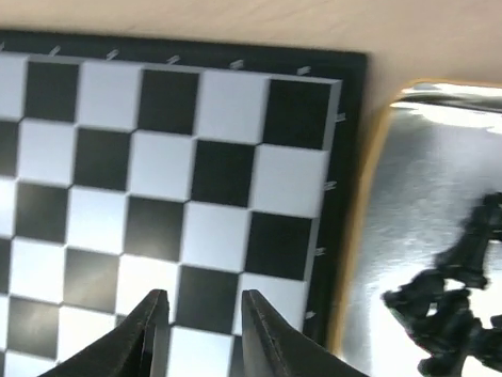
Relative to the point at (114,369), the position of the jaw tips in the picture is higher.
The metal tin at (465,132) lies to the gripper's right.
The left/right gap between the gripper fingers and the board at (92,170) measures 6 centimeters left.
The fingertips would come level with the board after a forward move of 10 centimeters.
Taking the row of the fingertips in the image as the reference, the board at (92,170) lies above it.
